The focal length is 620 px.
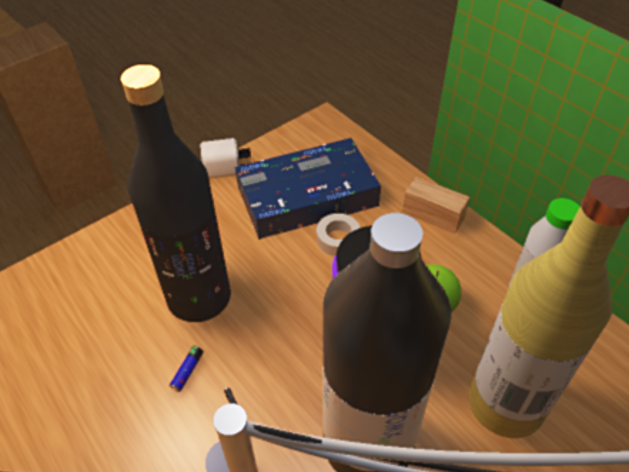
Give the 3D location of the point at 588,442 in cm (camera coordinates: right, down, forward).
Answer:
(26.4, 20.0, 60.3)

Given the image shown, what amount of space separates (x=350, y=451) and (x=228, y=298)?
38.8cm

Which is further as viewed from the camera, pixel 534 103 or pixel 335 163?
pixel 534 103

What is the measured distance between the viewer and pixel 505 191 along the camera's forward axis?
1.17m

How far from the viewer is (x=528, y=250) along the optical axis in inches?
25.80

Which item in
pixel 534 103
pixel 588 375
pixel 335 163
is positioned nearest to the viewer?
pixel 588 375

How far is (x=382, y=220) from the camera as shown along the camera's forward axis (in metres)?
0.38

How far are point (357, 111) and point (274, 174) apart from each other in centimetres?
165.5

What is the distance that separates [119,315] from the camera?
0.70m

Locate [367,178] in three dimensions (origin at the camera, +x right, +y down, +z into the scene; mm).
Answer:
(66, -72, 790)

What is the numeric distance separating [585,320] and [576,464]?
12.3 centimetres

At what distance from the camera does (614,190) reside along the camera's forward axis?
1.326 feet

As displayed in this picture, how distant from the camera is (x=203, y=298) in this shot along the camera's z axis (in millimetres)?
667

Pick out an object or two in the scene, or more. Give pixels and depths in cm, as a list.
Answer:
- block (435, 204): 76.1 cm
- battery (186, 368): 64.3 cm
- bottle (174, 206): 55.6 cm

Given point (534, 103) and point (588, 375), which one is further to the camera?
point (534, 103)

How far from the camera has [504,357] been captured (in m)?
0.53

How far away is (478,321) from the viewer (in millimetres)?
695

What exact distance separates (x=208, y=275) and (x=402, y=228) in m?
0.32
